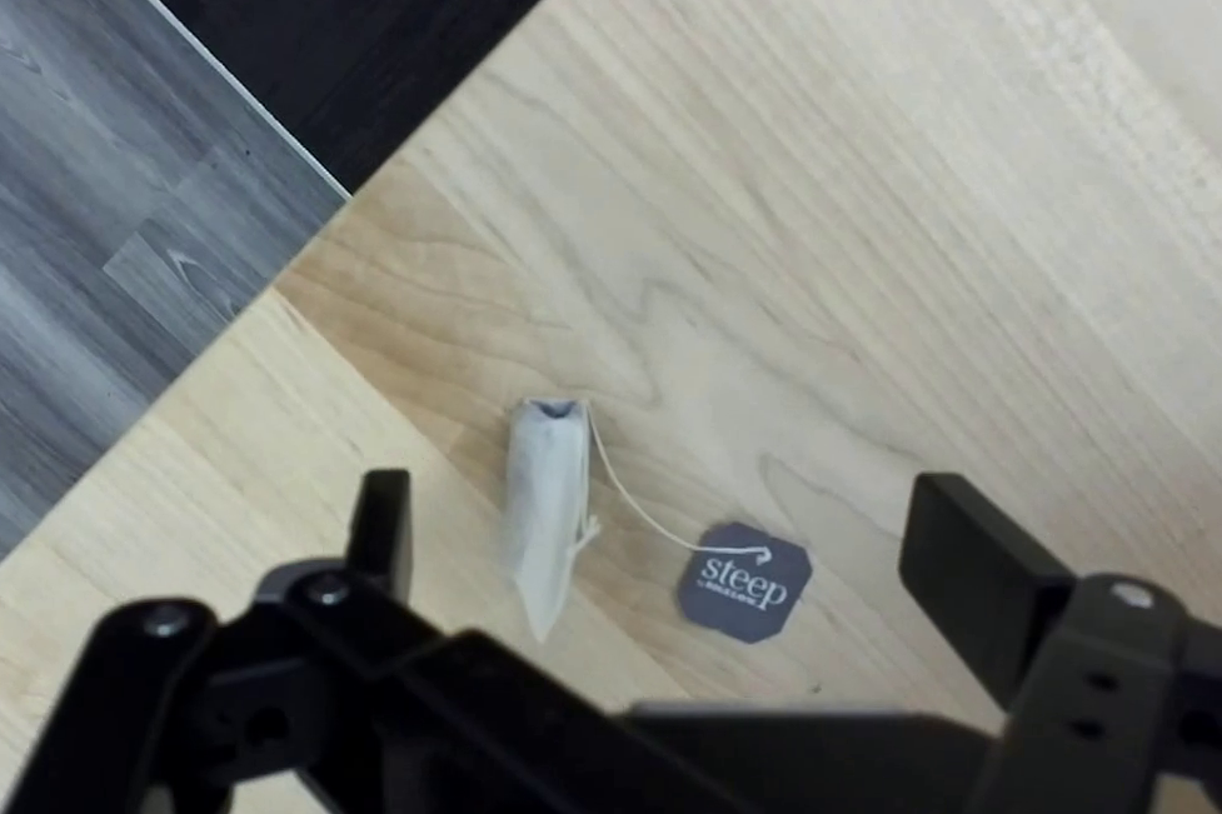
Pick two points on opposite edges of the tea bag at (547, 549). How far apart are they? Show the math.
Actual span ≈ 5.6 cm
Endpoints: (541, 641), (559, 401)
Apparent span = √((559 - 541)² + (641 - 401)²) = 241 px
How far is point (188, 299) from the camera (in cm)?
110.1
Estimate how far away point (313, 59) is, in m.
1.034
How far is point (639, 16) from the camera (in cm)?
19.8
